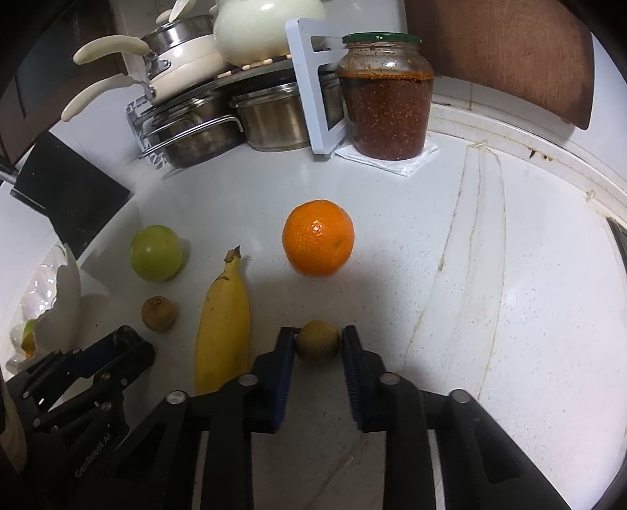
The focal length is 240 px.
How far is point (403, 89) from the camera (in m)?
0.167
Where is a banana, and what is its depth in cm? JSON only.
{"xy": [220, 356], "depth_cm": 10.9}
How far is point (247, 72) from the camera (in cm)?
18.6
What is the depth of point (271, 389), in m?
0.074
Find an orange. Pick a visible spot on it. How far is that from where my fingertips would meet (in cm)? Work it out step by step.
Where the fingertips would meet: pixel (318, 336), depth ≈ 12.9 cm
Orange: pixel (318, 236), depth ≈ 13.3 cm
Forward = object depth - fingertip depth = 13.3 - 12.9 = 0.4 cm
Right of the fingertips ≈ 0.0 cm
Down from the fingertips ≈ -5.5 cm
Total distance = sqrt(forward^2 + right^2 + down^2) = sqrt(0.4^2 + 0.0^2 + (-5.5)^2) = 5.5 cm
